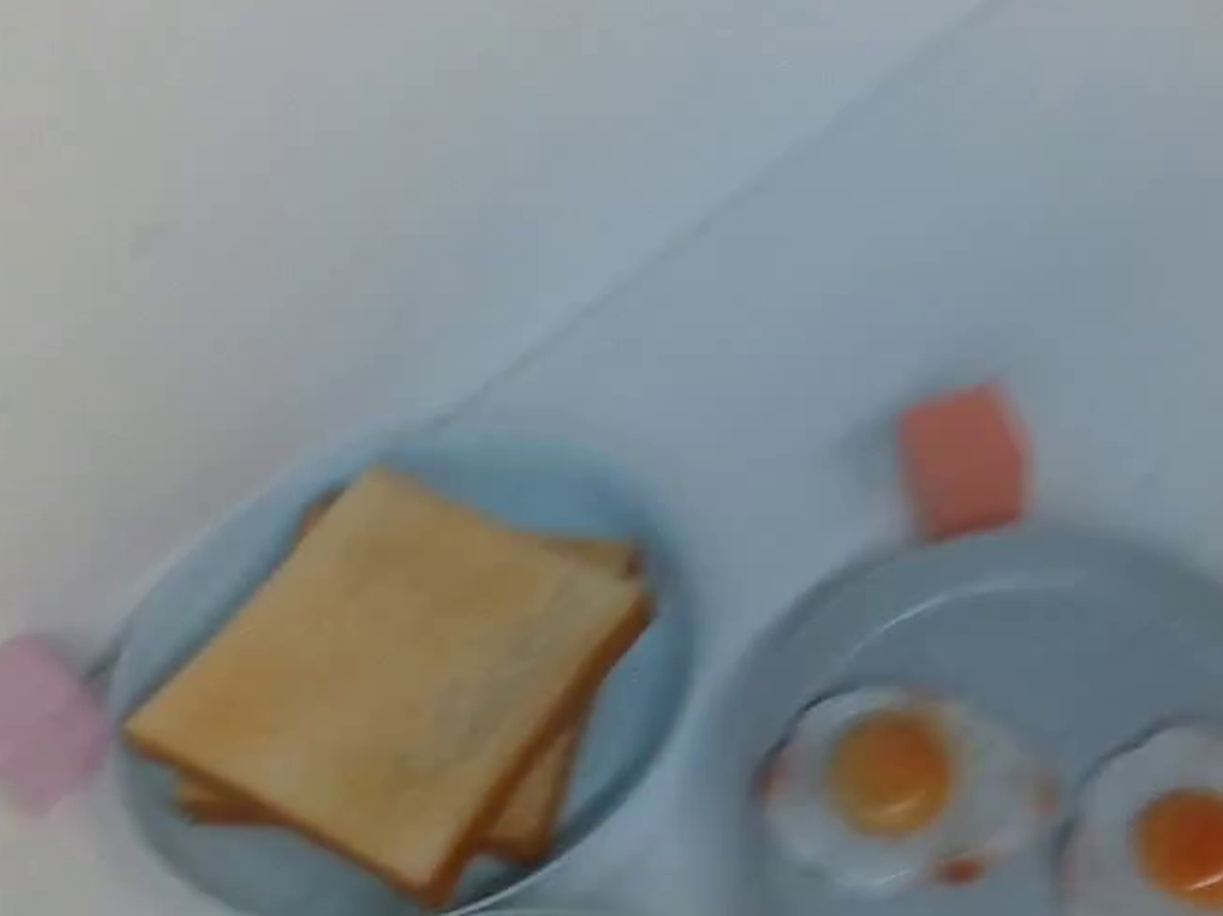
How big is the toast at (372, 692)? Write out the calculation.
Real size ≈ 11.6 cm
Edge pixels: (279, 821), (494, 524)
Size in pixels = √((494 − 279)² + (821 − 524)²) = 367 px
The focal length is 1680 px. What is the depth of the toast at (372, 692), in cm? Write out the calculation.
Depth = focal length × real size ÷ size in pixels = 1680 × 11.6 ÷ 367 = 53.1 cm
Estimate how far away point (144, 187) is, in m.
0.488
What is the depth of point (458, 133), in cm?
56.4
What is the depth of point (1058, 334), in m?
0.648
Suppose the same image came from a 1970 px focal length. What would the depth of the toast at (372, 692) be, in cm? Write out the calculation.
Depth = focal length × real size ÷ size in pixels = 1970 × 11.6 ÷ 367 = 62.3 cm
